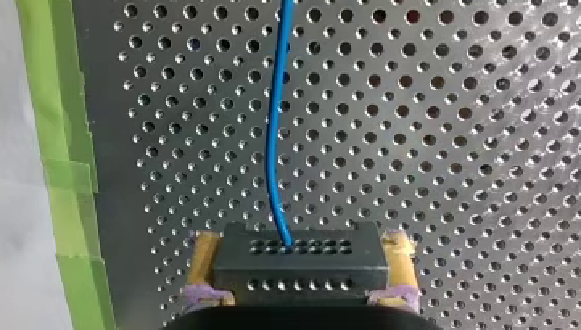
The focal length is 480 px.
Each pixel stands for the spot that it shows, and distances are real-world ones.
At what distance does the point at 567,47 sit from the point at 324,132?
0.157 m

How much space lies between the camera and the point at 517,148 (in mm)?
323

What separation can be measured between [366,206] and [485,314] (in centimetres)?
13.6

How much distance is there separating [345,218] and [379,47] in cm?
12.7

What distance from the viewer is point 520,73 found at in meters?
0.303

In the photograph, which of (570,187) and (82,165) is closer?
(570,187)

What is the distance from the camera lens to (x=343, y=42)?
0.312 m

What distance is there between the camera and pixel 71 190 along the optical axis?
38.7 centimetres

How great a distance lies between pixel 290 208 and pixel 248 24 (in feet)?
0.446

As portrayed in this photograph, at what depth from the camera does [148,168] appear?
14.45 inches

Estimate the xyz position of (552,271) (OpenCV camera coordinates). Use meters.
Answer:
(0.198, 0.080, 0.363)

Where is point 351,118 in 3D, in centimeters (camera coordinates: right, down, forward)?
(4.2, -3.2, 32.9)

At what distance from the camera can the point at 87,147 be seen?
1.205 ft

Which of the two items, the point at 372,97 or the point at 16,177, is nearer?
the point at 372,97

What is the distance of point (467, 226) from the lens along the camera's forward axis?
0.353m

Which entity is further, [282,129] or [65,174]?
[65,174]

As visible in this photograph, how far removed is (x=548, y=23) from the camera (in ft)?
0.947

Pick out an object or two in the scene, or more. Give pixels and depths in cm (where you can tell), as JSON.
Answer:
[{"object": "black connector", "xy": [300, 256]}, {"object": "perforated table", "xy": [477, 134], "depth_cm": 32.2}]
